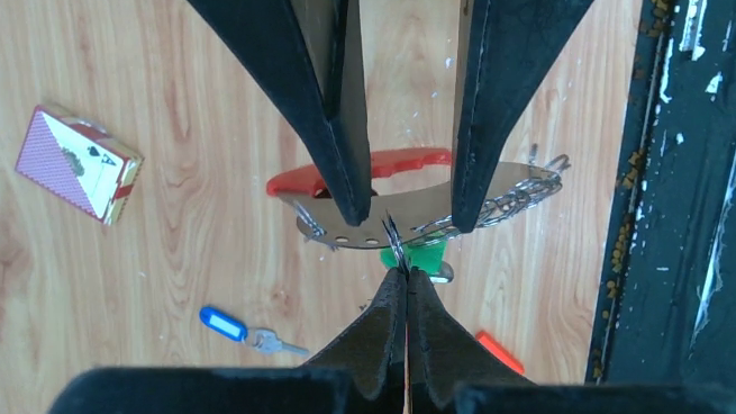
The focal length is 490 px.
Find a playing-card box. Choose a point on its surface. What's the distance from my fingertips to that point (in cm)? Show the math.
Where the fingertips would meet: pixel (407, 276), depth ≈ 14.9 cm
Playing-card box: pixel (74, 159), depth ≈ 40.7 cm
Ahead = object depth − fingertip depth = 40.7 − 14.9 = 25.8 cm
Right of the fingertips ≈ -28.4 cm
Down from the fingertips ≈ -6.8 cm
Total distance = √(ahead² + right² + down²) = √(25.8² + (-28.4)² + (-6.8)²) = 39.0 cm
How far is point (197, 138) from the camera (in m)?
0.41
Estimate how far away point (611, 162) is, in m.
0.38
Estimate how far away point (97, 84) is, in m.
0.41
